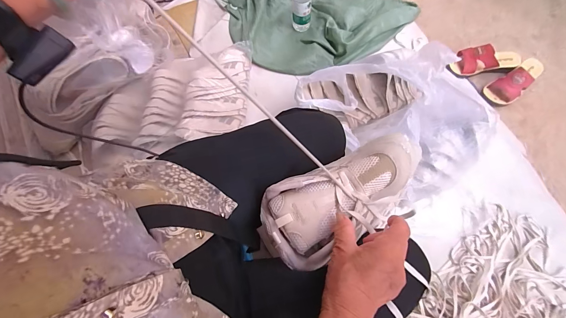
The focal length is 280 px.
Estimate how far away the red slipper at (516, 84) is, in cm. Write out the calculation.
Edges: (488, 100), (543, 65)
Physical span across the line of sight ~ 20.7 cm
Apparent span = sqrt((543 - 488)**2 + (100 - 65)**2) = 65 px
Depth = focal length * physical span / apparent span = 280 * 20.7 / 65 = 89.2 cm
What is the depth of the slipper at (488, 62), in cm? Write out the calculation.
Edges: (447, 68), (519, 54)
Physical span across the line of sight ~ 23.9 cm
Apparent span = sqrt((519 - 447)**2 + (68 - 54)**2) = 73 px
Depth = focal length * physical span / apparent span = 280 * 23.9 / 73 = 91.7 cm
